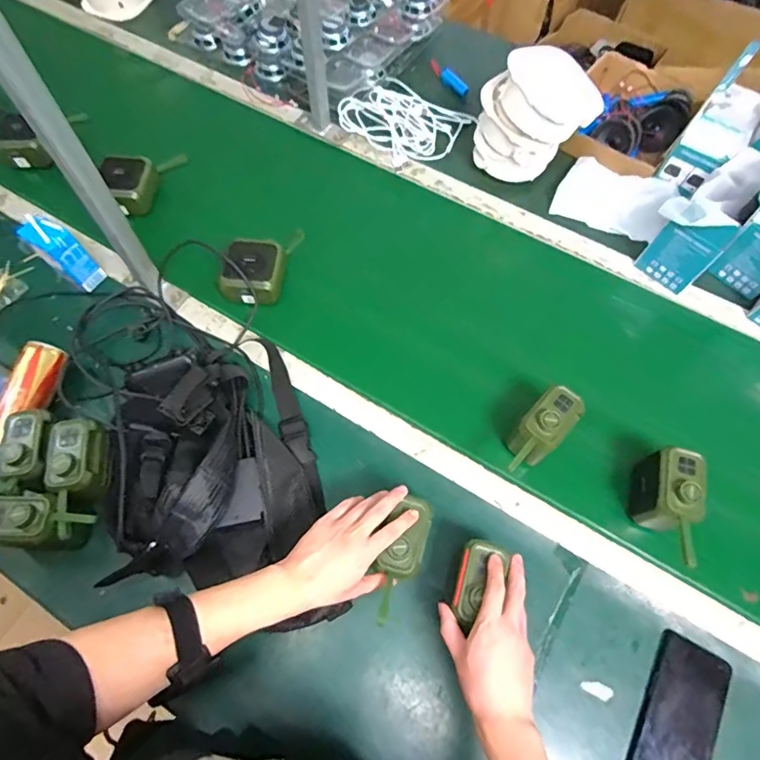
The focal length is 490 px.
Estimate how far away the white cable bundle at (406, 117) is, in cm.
91.9
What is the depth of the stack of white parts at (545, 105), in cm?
78.5
